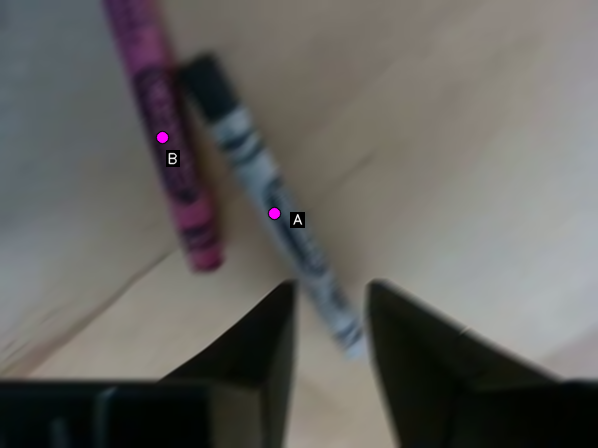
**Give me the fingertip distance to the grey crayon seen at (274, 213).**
roughly 0.030 metres

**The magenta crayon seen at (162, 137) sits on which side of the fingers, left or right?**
left

